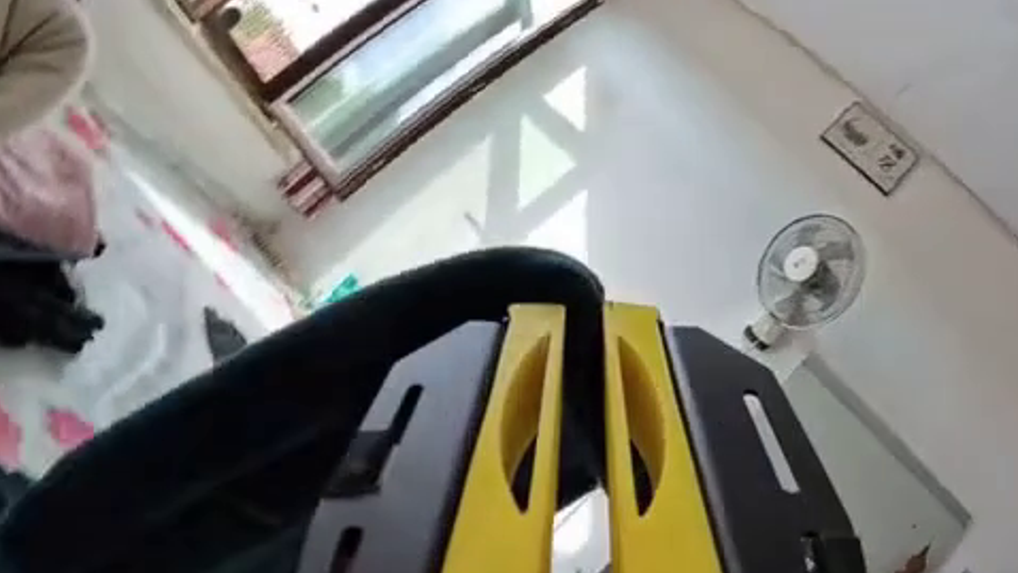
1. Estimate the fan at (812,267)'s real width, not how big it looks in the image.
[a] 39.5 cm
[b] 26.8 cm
[a] 39.5 cm
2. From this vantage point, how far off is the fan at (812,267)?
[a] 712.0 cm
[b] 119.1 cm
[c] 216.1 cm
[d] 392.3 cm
[c] 216.1 cm
